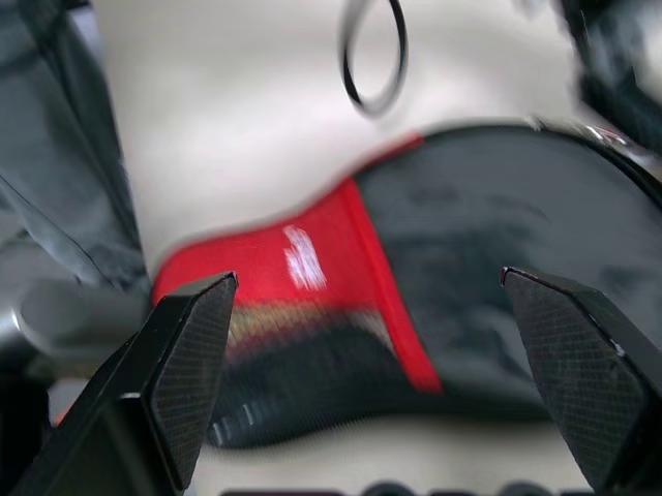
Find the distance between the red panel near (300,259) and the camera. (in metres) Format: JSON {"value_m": 0.222}
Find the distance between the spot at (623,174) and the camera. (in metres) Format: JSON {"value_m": 0.217}
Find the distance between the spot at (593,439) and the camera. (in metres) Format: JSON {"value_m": 0.070}
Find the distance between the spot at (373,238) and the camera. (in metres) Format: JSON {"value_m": 0.215}
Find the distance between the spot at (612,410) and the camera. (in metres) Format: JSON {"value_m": 0.064}
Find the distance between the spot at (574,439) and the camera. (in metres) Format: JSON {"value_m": 0.075}
